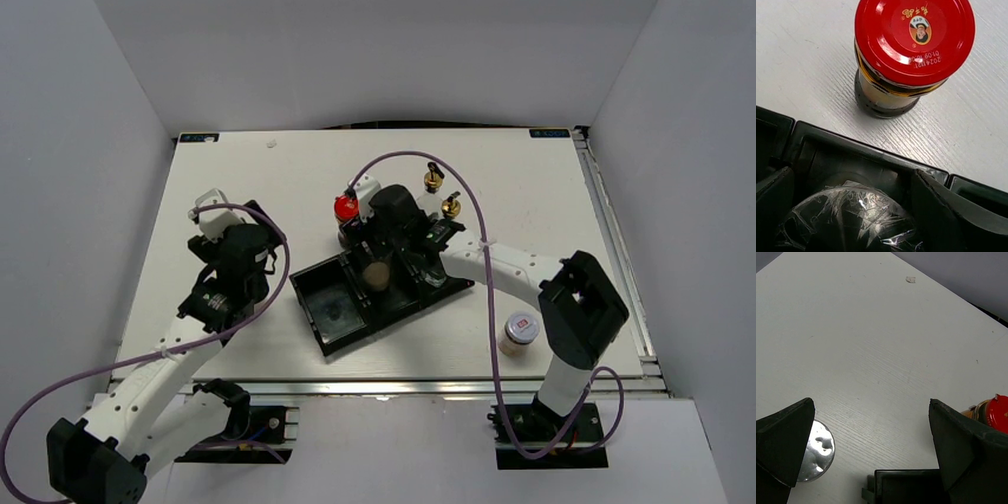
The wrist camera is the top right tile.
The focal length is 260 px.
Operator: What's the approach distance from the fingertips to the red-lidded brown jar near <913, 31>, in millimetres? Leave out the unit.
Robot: 53
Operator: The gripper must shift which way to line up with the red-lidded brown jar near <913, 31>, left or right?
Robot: right
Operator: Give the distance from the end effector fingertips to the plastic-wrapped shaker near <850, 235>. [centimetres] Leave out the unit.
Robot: 5.2
